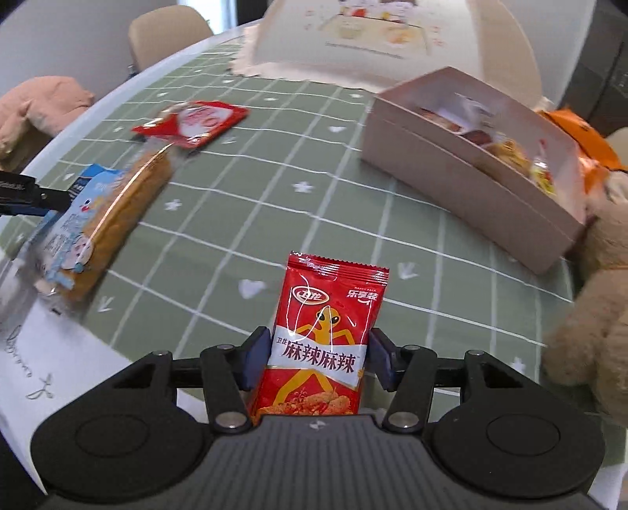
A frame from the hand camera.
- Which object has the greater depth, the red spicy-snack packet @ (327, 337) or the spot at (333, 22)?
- The spot at (333, 22).
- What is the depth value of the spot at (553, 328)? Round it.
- 0.17 m.
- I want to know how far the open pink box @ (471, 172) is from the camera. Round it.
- 0.19 m.
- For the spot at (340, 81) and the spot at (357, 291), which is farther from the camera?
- The spot at (340, 81).
